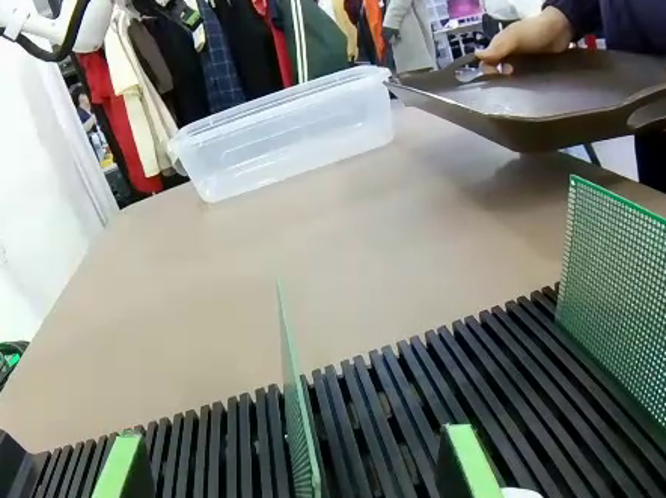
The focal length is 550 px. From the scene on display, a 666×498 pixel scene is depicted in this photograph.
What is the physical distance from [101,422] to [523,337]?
256mm

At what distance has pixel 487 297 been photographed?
1.045 feet

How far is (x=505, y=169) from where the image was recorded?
1.739 feet

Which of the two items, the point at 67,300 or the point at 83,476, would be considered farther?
the point at 67,300

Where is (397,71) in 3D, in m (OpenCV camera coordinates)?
(0.405, -1.095, 3.220)

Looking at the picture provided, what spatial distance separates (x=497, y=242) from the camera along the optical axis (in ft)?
1.263

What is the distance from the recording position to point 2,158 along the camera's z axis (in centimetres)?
167.6

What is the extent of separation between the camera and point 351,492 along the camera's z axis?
0.644 feet

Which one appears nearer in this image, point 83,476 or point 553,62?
point 83,476

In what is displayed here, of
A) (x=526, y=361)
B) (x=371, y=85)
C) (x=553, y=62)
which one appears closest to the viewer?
(x=526, y=361)

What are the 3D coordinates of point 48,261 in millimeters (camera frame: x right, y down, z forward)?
(-1045, 33, 1815)

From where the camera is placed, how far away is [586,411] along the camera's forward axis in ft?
0.642

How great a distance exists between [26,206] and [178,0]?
4.385ft

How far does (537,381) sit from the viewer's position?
0.222 m

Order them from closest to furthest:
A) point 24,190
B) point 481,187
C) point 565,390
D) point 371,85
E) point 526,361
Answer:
1. point 565,390
2. point 526,361
3. point 481,187
4. point 371,85
5. point 24,190

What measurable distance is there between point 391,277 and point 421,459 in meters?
0.192

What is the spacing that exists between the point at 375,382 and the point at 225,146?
20.31 inches

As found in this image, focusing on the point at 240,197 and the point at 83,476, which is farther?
the point at 240,197

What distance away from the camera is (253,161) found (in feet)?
2.394

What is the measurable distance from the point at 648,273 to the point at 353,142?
0.591 metres

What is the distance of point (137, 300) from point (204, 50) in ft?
4.959

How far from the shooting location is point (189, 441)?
24.9cm

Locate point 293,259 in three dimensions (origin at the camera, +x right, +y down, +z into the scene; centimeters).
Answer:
(-3.5, 0.9, 47.2)
